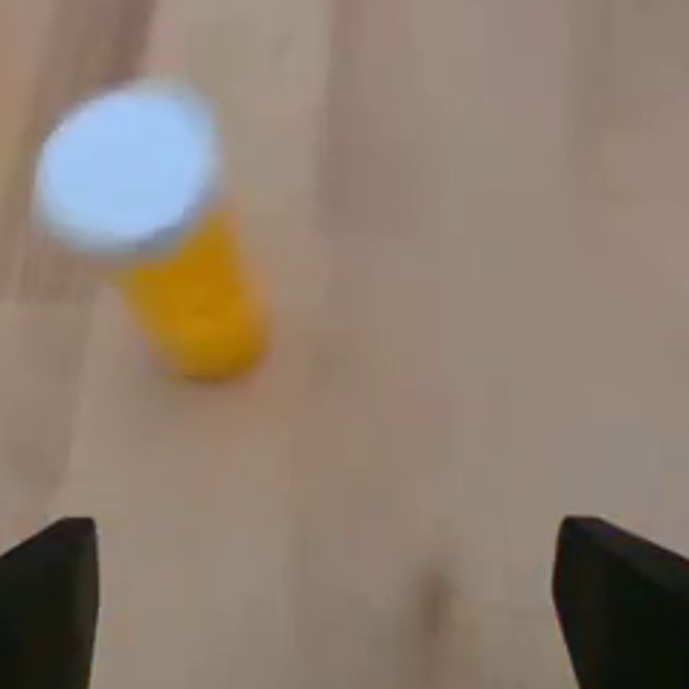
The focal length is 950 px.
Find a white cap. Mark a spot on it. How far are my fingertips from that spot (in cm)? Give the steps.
Where the fingertips would meet: at (324, 553), depth: about 10.9 cm
White cap: at (129, 167), depth: about 13.3 cm
Forward = object depth - fingertip depth = 13.3 - 10.9 = 2.4 cm
Right of the fingertips: about -2.5 cm
Down from the fingertips: about -5.0 cm
Straight-line distance = sqrt(forward^2 + right^2 + down^2) = sqrt(2.4^2 + (-2.5)^2 + (-5.0)^2) = 6.1 cm
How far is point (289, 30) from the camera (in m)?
0.21
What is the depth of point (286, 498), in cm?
17.4
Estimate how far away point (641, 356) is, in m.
0.17
